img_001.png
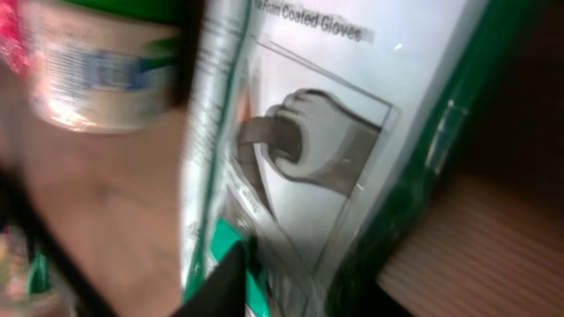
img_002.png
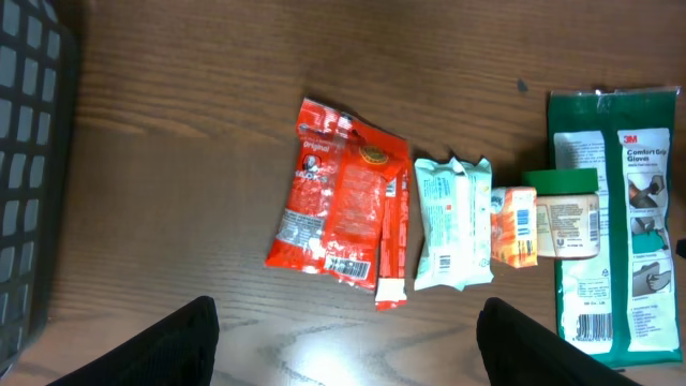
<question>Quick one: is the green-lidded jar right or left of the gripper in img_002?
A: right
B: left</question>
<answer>A</answer>
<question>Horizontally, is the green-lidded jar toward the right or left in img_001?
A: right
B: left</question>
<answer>B</answer>
